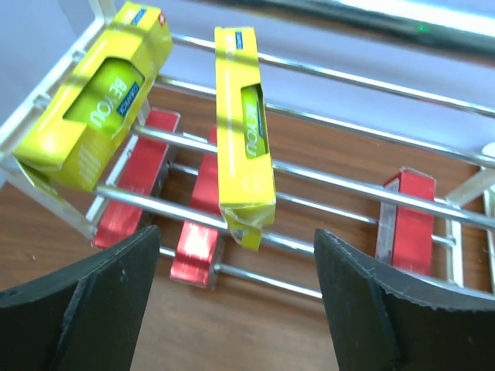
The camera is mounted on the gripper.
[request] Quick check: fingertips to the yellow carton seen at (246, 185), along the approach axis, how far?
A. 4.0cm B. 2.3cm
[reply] A
